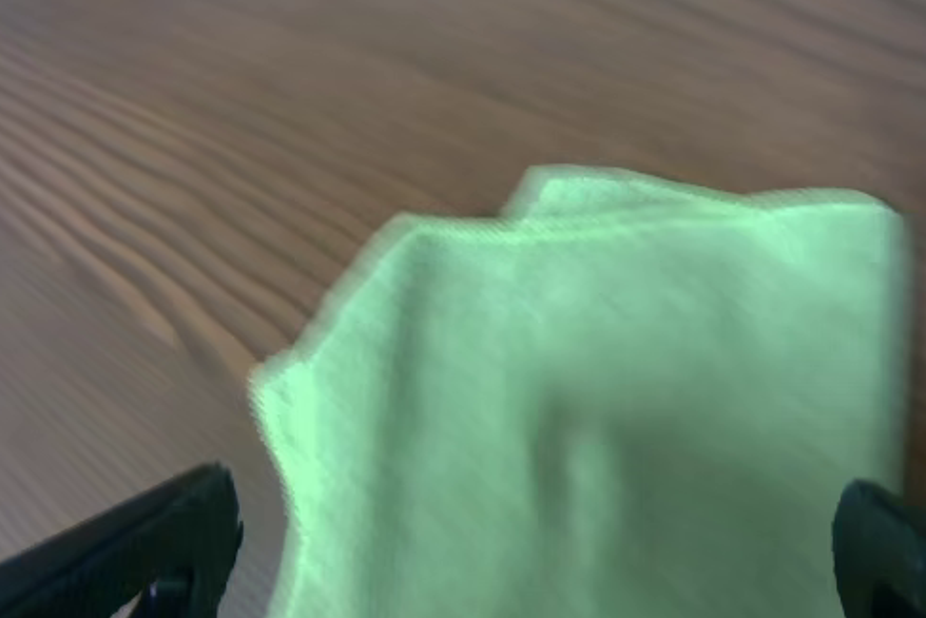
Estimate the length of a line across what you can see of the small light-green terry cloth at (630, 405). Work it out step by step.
Physical size: about 19.9 cm
Opposite edges: (255, 405), (902, 405)
Apparent size = 902 - 255 = 647 px
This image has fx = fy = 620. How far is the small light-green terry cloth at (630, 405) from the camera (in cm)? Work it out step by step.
Distance = focal length * physical size / apparent size = 620 * 19.9 / 647 = 19.1 cm
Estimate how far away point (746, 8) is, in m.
0.22
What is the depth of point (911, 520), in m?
0.08
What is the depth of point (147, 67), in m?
0.29
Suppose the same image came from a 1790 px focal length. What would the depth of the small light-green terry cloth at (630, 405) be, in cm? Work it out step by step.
Distance = focal length * physical size / apparent size = 1790 * 19.9 / 647 = 55.1 cm
